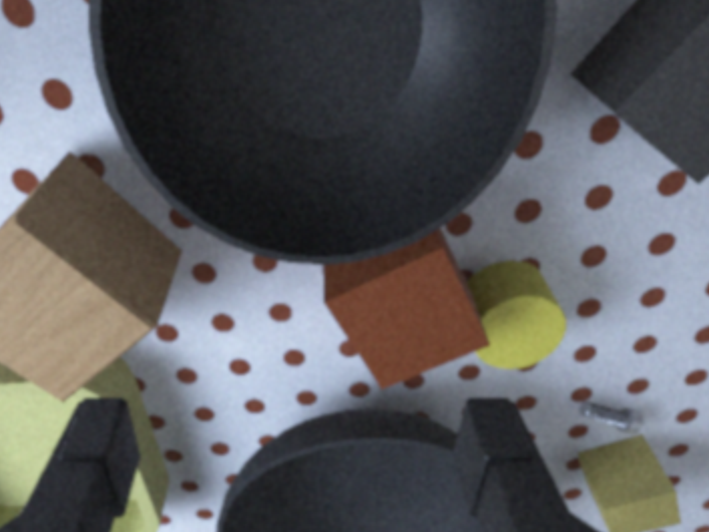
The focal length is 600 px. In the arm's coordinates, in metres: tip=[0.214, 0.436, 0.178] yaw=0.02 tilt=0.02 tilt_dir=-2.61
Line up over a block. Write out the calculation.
Block: pixel (404, 310)
Spot straight below the gripper: (302, 213)
Error right in the picture: about 0.037 m
Error up in the picture: about -0.028 m
Picture right, in the arm's axes = (cos(yaw), sin(yaw)) = (cos(0.02), sin(0.02)) = (1.000, 0.020)
Picture up, in the arm's axes = (-sin(yaw), cos(yaw)) = (-0.020, 1.000)
Move = error right * picture right + error up * picture up = 0.037 * (1.000, 0.020) + (-0.028) * (-0.020, 1.000) = (0.038, -0.027) m
Goal = tip + move = (0.214, 0.436) + (0.038, -0.027) = (0.252, 0.409) m
Length of the move = sqrt(0.038^2 + (-0.027)^2) = 0.047 m
Lined up before moving (within 0.02 m)? 0.047 >= 0.02, so no
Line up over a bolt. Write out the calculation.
Bolt: pixel (617, 416)
Spot straight below the gripper: (302, 213)
Error right in the picture: about 0.160 m
Error up in the picture: about -0.117 m
Picture right, in the arm's axes = (cos(yaw), sin(yaw)) = (cos(0.02), sin(0.02)) = (1.000, 0.020)
Picture up, in the arm's axes = (-sin(yaw), cos(yaw)) = (-0.020, 1.000)
Move = error right * picture right + error up * picture up = 0.160 * (1.000, 0.020) + (-0.117) * (-0.020, 1.000) = (0.162, -0.114) m
Goal = tip + move = (0.214, 0.436) + (0.162, -0.114) = (0.376, 0.322) m
Length of the move = sqrt(0.162^2 + (-0.114)^2) = 0.198 m
Lined up before moving (within 0.02 m)? 0.198 >= 0.02, so no
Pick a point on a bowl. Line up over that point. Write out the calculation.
Bowl: pixel (320, 105)
Spot straight below the gripper: (302, 213)
Error right in the picture: about 0.006 m
Error up in the picture: about 0.031 m
Picture right, in the arm's axes = (cos(yaw), sin(yaw)) = (cos(0.02), sin(0.02)) = (1.000, 0.020)
Picture up, in the arm's axes = (-sin(yaw), cos(yaw)) = (-0.020, 1.000)
Move = error right * picture right + error up * picture up = 0.006 * (1.000, 0.020) + 0.031 * (-0.020, 1.000) = (0.005, 0.031) m
Goal = tip + move = (0.214, 0.436) + (0.005, 0.031) = (0.219, 0.467) m
Length of the move = sqrt(0.005^2 + 0.031^2) = 0.031 m
Lined up before moving (within 0.02 m)? 0.031 >= 0.02, so no
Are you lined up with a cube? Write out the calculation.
Cube: pixel (63, 282)
Spot straight below the gripper: (302, 213)
Error right in the picture: about -0.078 m
Error up in the picture: about -0.010 m
Picture right, in the arm's axes = (cos(yaw), sin(yaw)) = (cos(0.02), sin(0.02)) = (1.000, 0.020)
Picture up, in the arm's axes = (-sin(yaw), cos(yaw)) = (-0.020, 1.000)
Move = error right * picture right + error up * picture up = -0.078 * (1.000, 0.020) + (-0.010) * (-0.020, 1.000) = (-0.078, -0.012) m
Goal = tip + move = (0.214, 0.436) + (-0.078, -0.012) = (0.136, 0.424) m
Length of the move = sqrt((-0.078)^2 + (-0.012)^2) = 0.079 m
Lined up (within 0.02 m)? 0.079 >= 0.02, so no
